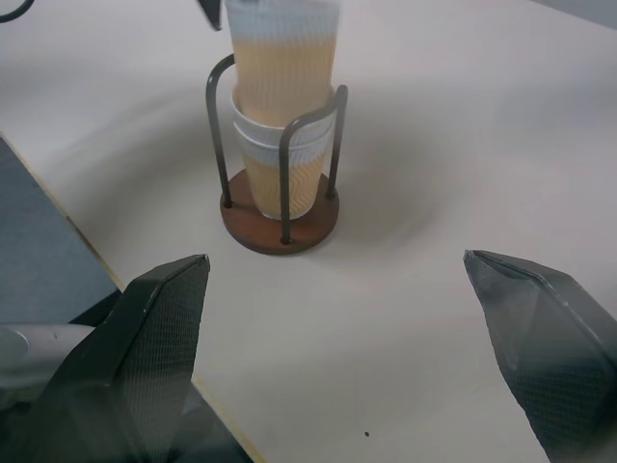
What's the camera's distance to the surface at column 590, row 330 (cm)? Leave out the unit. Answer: 6.2
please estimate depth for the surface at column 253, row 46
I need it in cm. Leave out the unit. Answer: 20.9
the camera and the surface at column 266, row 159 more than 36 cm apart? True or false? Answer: false
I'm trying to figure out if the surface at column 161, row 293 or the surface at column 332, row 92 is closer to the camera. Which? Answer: surface at column 161, row 293
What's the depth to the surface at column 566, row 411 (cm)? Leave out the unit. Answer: 6.6
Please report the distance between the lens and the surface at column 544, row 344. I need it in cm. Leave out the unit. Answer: 7.1
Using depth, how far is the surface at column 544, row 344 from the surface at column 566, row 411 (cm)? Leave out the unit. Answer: 1.1
